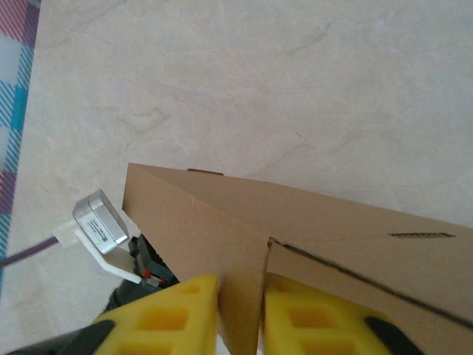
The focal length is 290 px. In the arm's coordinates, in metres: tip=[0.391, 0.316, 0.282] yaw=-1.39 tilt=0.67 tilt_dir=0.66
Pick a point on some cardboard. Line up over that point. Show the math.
Cardboard: pixel (319, 243)
Going straight down, the gripper lands at: (237, 288)
Error right in the picture ≈ 0.026 m
Error up in the picture ≈ 0.016 m
Picture right, in the arm's axes = (cos(yaw), sin(yaw)) = (cos(-1.39), sin(-1.39)) = (0.180, -0.984)
Picture up, in the arm's axes = (-sin(yaw), cos(yaw)) = (0.984, 0.180)
Move = error right × picture right + error up × picture up = 0.026 × (0.180, -0.984) + 0.016 × (0.984, 0.180) = (0.020, -0.023) m
Goal = tip + move = (0.391, 0.316) + (0.020, -0.023) = (0.411, 0.293) m
Distance to move = √(0.020² + (-0.023)²) = 0.030 m
Lined up before the move (within 0.02 m)? 0.030 ≥ 0.02, so no
